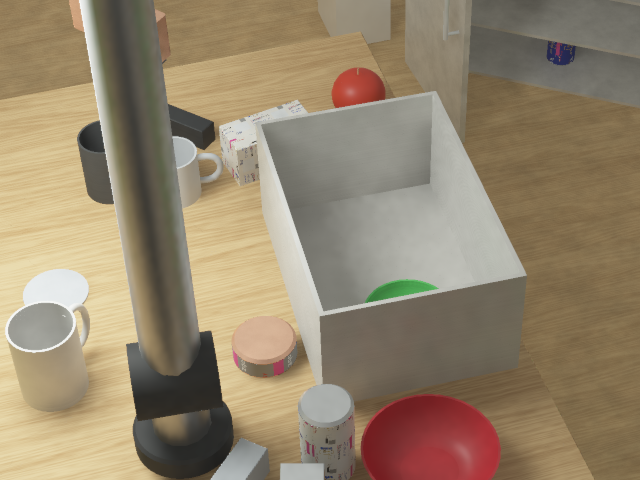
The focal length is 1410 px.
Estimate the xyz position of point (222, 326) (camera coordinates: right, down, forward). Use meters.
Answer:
(-0.132, 0.117, 1.902)

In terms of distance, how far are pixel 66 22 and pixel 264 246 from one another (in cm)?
174.5

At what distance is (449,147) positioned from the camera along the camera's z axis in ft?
6.374

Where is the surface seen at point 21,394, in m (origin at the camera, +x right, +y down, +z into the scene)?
(-0.387, 0.200, 1.826)

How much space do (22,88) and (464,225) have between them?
1.731m

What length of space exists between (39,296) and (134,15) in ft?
2.239

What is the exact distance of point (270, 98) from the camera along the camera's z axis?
2259mm

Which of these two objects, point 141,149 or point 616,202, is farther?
point 616,202

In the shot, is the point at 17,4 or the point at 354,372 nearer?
the point at 354,372

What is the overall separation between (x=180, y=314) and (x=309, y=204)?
1.696ft

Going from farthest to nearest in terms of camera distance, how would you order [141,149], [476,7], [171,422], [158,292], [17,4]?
[17,4] > [476,7] > [171,422] > [158,292] > [141,149]

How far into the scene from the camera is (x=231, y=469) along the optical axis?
5.485 ft

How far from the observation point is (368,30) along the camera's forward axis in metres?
3.427

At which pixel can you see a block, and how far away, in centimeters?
[191,127], 215.3 centimeters

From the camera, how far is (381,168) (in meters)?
2.051

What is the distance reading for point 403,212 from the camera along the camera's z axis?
2051mm

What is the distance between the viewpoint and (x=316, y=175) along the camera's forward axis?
2030mm

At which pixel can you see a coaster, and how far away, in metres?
(57, 288), 1.958 metres

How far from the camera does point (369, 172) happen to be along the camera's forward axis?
205.1cm
